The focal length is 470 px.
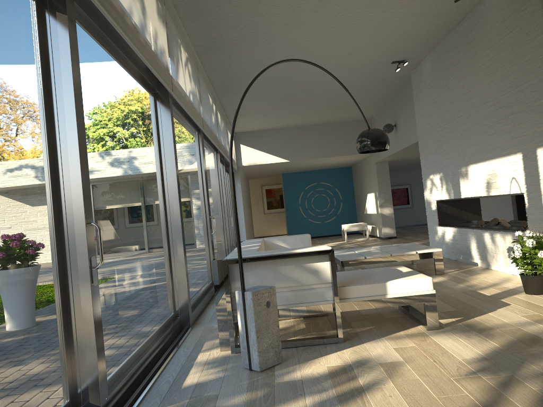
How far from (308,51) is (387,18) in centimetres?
123

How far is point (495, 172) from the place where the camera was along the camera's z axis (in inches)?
208

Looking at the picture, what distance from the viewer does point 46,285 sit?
2092 mm

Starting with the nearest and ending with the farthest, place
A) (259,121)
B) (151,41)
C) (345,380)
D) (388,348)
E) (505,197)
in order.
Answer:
(345,380)
(388,348)
(151,41)
(505,197)
(259,121)

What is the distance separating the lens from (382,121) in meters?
10.8

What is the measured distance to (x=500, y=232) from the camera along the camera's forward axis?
531 cm

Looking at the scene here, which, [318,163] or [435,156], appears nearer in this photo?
[435,156]

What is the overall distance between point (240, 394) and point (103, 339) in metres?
0.76

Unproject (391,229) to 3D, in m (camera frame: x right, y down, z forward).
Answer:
(3.00, 0.81, 11.78)

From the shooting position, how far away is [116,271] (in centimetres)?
276

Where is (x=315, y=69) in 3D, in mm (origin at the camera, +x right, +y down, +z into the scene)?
(676, -1953, 7182)

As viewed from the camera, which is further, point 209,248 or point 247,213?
point 247,213

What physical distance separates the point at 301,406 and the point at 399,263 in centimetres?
513

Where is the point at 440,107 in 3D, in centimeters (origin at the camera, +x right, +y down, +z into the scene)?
(242, -129, 673)

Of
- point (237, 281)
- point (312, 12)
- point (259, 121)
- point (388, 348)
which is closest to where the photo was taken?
point (388, 348)

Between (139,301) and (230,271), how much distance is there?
64cm

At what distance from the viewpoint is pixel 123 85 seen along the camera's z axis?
328cm

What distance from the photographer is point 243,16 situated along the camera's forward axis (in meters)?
5.02

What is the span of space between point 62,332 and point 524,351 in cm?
248

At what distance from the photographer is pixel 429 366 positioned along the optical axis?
2.59 meters

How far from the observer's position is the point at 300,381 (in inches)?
101

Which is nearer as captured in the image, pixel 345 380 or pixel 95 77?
pixel 345 380

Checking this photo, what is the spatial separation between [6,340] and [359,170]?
42.4ft
